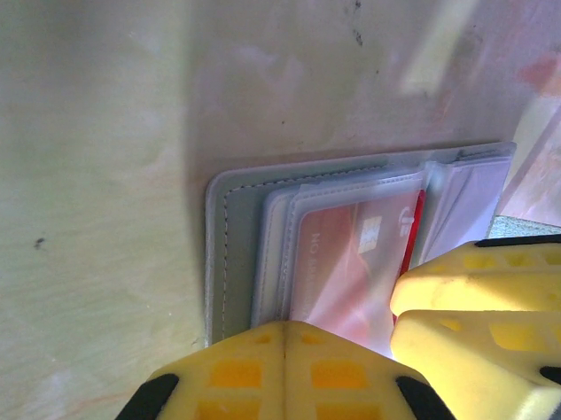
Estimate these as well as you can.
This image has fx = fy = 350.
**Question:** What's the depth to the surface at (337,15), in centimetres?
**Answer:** 7.7 cm.

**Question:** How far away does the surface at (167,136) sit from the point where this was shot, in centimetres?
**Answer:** 6.3 cm.

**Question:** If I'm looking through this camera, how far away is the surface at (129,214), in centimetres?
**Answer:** 6.4 cm.

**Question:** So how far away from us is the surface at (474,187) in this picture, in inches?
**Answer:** 5.6 in.

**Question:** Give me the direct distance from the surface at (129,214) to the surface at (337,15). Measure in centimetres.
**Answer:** 6.1 cm.

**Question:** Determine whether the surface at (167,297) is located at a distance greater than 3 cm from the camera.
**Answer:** Yes.

